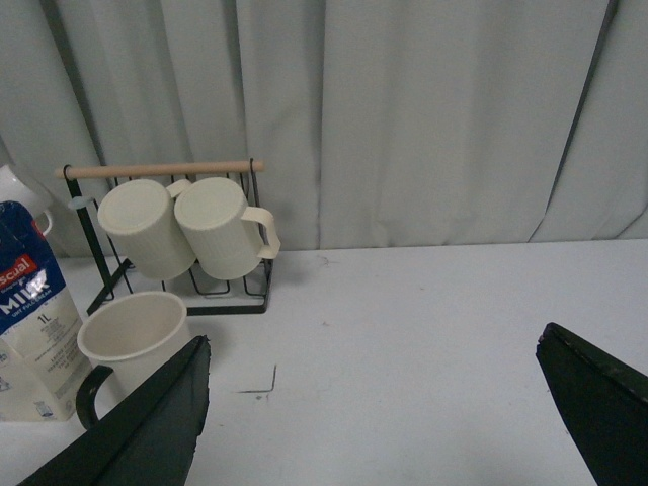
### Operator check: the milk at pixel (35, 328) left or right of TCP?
Left.

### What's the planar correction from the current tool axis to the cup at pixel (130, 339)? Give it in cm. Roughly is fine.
Shift 21 centimetres to the left and 22 centimetres down.

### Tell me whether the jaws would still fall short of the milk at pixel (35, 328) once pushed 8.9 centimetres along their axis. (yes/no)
Yes.

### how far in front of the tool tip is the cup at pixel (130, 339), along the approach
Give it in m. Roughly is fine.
The cup at pixel (130, 339) is 0.24 metres ahead.

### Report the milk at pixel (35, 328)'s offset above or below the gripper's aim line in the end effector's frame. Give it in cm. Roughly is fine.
It's 16 centimetres down.

